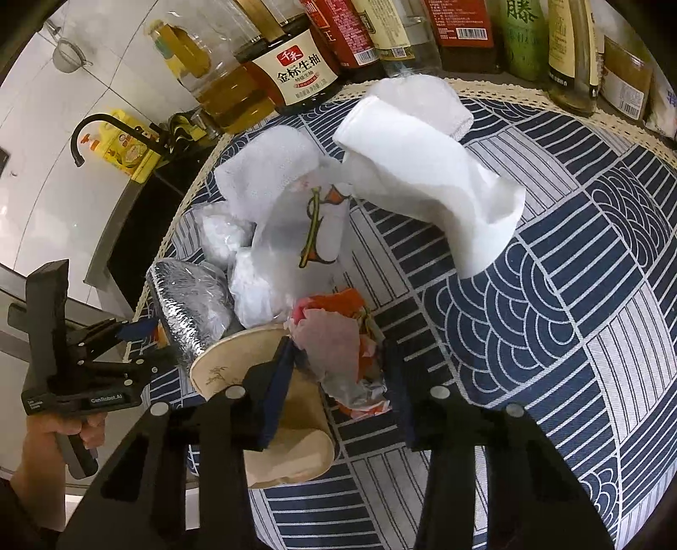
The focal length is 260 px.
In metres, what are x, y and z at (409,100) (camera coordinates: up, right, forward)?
(0.118, 0.048, 0.134)

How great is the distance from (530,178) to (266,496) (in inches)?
11.09

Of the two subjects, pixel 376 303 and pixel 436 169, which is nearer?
pixel 436 169

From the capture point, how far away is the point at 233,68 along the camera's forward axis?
233mm

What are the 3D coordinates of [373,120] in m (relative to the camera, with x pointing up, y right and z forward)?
(0.066, 0.016, 0.092)

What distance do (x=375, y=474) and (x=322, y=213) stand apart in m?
0.14

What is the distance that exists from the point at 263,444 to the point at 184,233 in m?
0.29

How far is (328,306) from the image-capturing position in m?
0.12

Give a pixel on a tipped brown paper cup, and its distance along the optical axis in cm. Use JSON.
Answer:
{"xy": [292, 440], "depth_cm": 9.8}

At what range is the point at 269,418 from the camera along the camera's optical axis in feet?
0.24

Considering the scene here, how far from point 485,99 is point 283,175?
195 millimetres

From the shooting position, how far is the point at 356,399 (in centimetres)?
9.9

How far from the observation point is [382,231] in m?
0.16

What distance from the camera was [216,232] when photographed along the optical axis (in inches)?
7.17

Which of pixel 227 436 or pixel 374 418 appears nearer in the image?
pixel 227 436

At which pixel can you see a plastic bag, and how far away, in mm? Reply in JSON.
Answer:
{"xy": [308, 236], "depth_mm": 111}

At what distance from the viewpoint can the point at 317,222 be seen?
108mm

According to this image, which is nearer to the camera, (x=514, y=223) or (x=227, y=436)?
(x=227, y=436)

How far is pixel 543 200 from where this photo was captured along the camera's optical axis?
0.390 ft
